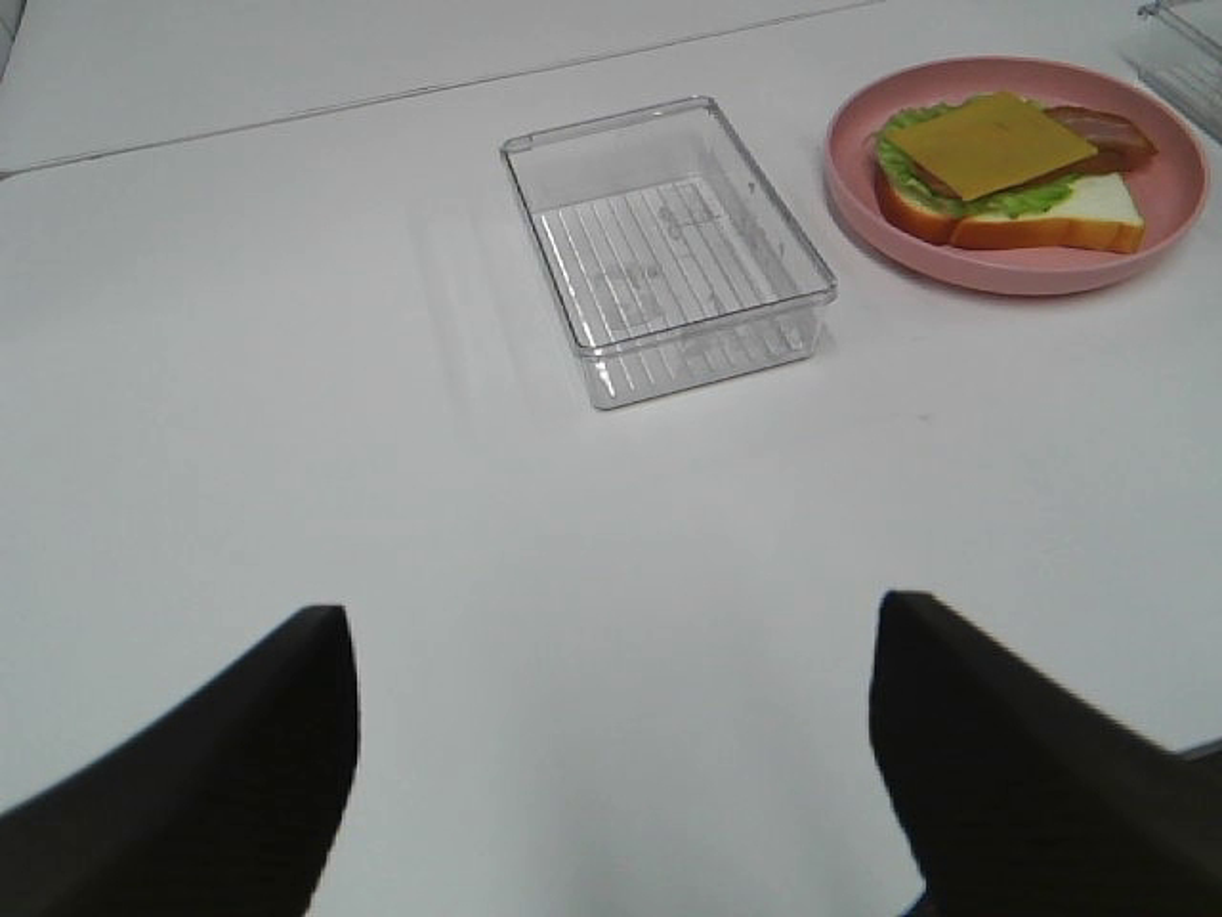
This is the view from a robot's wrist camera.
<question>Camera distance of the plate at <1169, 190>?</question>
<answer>Approximately 54.0 cm.</answer>
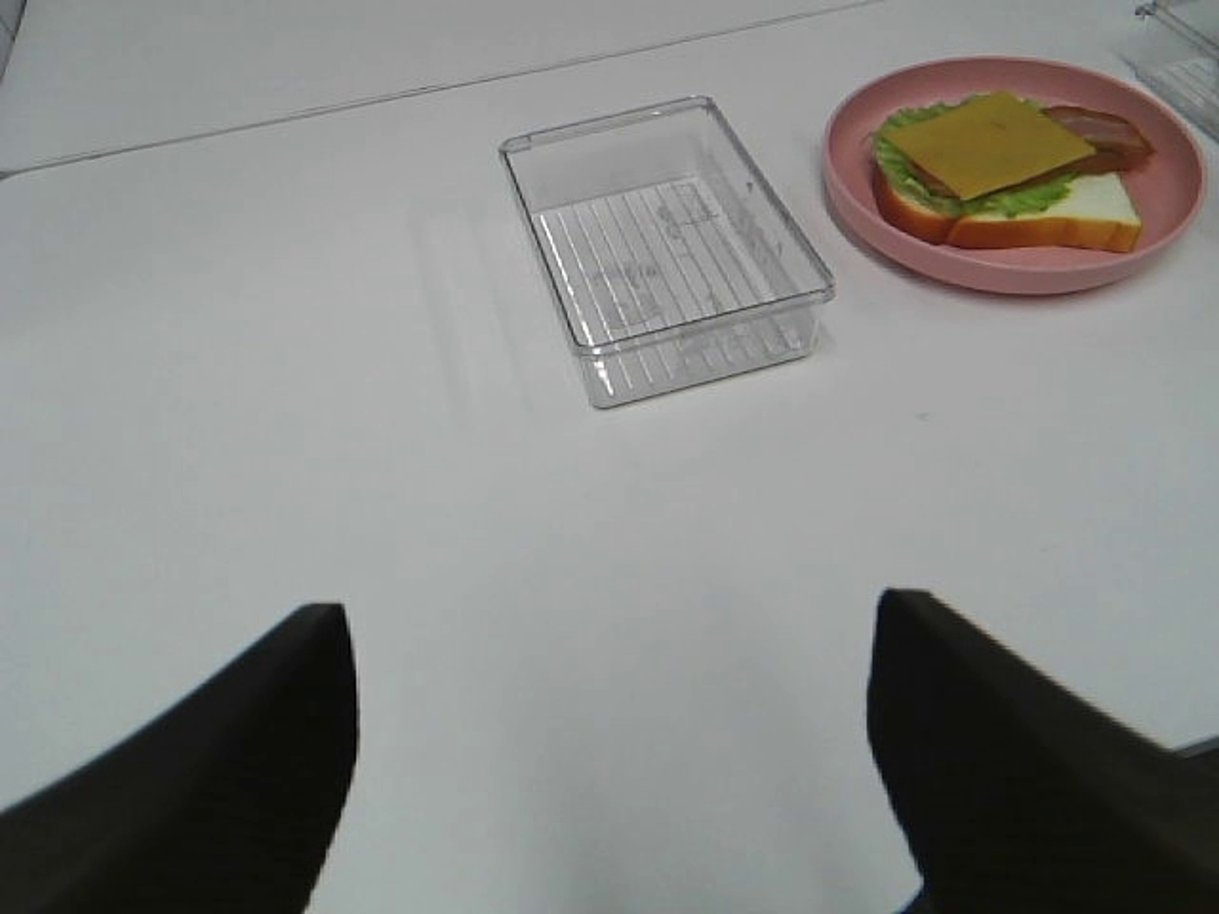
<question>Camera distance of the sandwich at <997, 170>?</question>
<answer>Approximately 53.0 cm.</answer>
